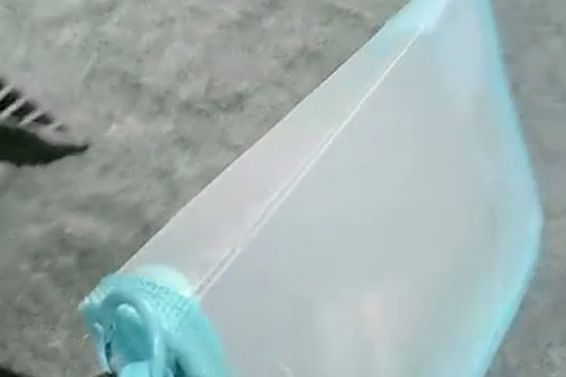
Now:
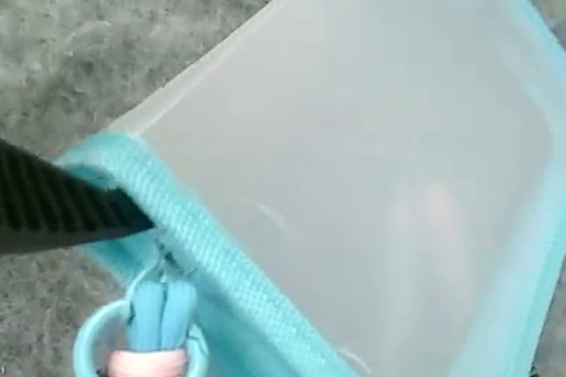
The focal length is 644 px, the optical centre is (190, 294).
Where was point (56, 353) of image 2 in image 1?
out of view
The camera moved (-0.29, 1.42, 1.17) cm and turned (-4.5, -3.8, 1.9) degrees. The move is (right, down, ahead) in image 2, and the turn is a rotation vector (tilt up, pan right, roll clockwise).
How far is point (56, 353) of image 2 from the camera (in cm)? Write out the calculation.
Same point in image 1: out of view, so can't triangulate
Depth by eye ≈ 22.8 cm
